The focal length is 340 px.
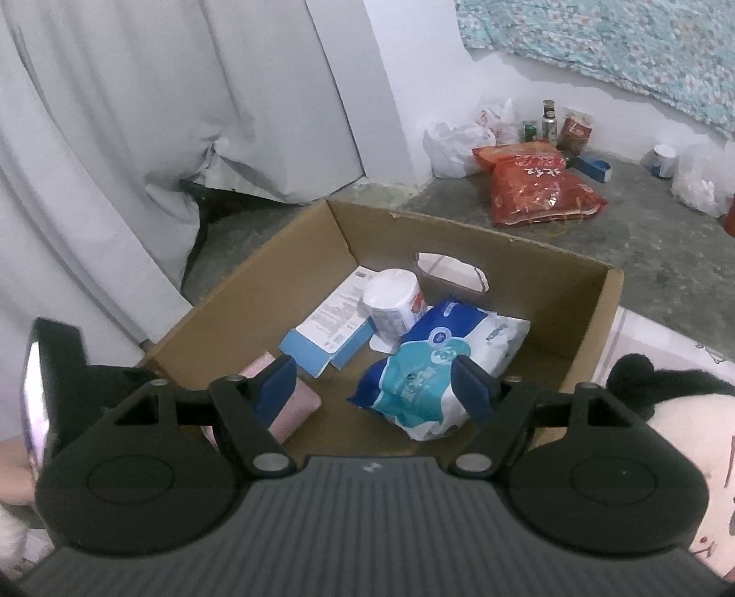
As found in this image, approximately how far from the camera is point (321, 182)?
1.338 metres

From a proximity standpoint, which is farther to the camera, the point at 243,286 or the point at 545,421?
the point at 243,286

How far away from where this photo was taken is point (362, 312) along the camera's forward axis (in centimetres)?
37.0

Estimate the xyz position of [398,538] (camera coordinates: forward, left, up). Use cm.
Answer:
(3.9, -0.4, -3.5)

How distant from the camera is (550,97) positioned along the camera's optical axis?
42.07 inches

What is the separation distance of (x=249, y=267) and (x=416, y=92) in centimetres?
112.3

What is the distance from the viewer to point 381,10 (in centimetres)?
89.3

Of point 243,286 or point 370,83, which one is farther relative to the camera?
point 370,83

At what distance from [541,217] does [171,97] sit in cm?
132.5

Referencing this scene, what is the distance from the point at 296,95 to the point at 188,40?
47.3 cm

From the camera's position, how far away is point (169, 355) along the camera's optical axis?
0.274 meters

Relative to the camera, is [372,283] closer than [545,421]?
No

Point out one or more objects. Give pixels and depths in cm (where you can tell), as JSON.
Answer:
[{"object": "grey floor", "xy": [642, 239]}, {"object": "red bag", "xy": [541, 184], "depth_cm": 105.0}, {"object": "tissue pack", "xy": [436, 368], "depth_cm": 26.9}]

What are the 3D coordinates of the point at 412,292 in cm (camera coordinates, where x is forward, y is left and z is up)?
(31.5, -4.1, -0.1)

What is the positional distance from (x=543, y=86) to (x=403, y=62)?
57.6cm

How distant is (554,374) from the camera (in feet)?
0.874

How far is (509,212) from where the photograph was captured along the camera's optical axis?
3.407ft

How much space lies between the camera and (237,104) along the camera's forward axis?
1.011m
